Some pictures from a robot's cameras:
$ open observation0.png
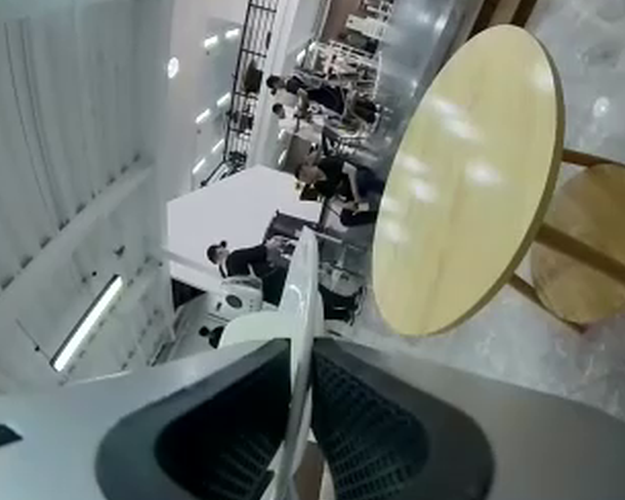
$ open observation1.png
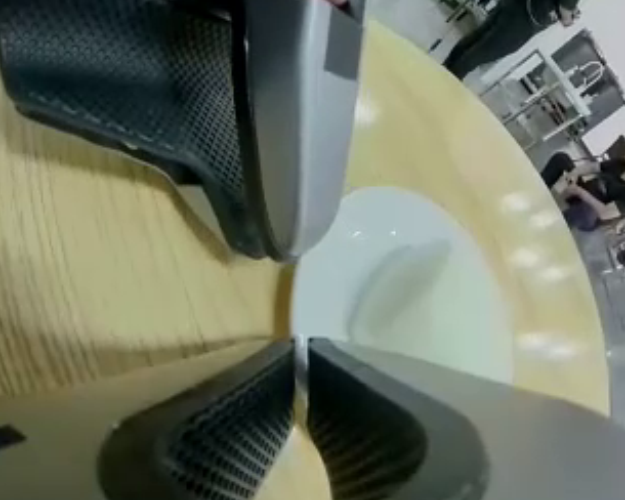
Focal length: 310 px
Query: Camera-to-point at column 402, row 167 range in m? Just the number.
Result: 0.2
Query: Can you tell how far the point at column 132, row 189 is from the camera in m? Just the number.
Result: 0.1
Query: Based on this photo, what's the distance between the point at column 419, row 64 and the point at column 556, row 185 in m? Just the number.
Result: 2.3
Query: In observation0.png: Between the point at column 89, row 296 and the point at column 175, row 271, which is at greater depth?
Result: point at column 175, row 271
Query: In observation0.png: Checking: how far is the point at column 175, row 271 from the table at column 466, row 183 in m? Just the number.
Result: 4.9
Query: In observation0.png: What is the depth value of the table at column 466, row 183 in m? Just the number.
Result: 0.4
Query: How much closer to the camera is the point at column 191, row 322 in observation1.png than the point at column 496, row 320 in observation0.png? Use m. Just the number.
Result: 1.1
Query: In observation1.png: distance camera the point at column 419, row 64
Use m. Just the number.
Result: 0.3
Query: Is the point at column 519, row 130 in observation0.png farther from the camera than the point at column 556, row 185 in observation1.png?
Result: No.
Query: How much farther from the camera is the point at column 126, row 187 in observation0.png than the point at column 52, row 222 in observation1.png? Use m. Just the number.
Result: 2.8
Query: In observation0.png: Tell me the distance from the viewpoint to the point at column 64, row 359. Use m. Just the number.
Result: 2.4
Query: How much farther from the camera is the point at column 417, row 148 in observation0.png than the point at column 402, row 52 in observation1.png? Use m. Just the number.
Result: 0.4
